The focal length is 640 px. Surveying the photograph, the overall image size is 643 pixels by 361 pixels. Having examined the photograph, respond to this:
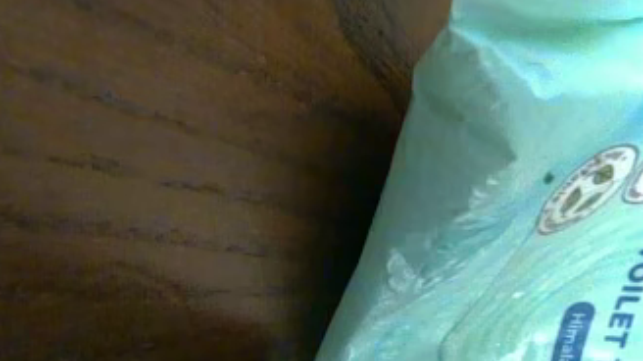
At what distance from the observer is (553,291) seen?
97 mm

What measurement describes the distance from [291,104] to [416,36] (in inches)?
1.16

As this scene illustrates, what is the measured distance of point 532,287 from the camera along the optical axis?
0.097m

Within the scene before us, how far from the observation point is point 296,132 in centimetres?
7.7

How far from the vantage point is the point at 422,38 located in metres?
0.097

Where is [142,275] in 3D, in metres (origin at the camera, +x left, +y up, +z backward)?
(0.018, -0.010, -0.064)

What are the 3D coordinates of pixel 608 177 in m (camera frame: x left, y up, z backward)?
(-0.039, 0.000, -0.091)

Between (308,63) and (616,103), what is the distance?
1.65 inches

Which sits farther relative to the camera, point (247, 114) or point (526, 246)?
point (526, 246)

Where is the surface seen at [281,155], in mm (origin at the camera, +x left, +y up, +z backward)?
(5, 3, -77)

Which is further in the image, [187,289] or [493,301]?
[493,301]

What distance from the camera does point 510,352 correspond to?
3.94 inches

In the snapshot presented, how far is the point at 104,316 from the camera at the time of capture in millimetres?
62

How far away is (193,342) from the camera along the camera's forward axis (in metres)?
0.076

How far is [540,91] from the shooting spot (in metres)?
0.083

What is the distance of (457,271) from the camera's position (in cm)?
9.2

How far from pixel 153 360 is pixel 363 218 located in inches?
1.76

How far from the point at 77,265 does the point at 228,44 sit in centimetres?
2.5

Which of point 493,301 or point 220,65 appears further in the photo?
point 493,301

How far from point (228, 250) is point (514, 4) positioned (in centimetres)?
4.8
